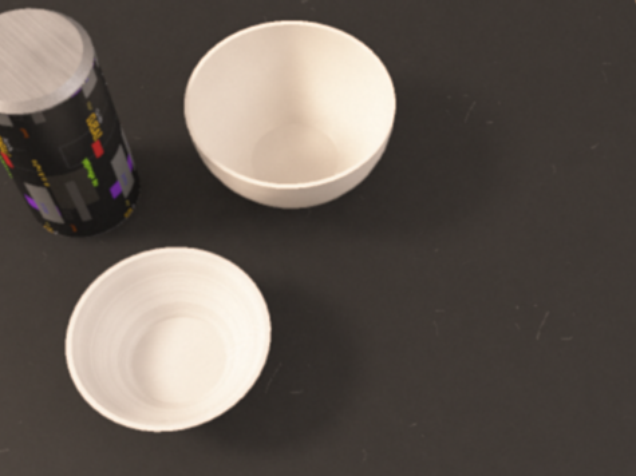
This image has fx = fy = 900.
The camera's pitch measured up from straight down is 31 deg.
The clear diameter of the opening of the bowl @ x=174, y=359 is 0.10m.
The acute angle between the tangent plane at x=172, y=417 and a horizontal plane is 54 deg.
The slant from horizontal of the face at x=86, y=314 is 57 deg.
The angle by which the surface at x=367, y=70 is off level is 81 deg.
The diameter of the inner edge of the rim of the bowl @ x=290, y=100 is 0.11m.
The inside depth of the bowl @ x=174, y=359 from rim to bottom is 0.03m.
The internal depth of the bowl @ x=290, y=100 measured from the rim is 0.06m.
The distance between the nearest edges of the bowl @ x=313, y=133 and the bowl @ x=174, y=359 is 0.04m.
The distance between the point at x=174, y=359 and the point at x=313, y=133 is 0.17m.
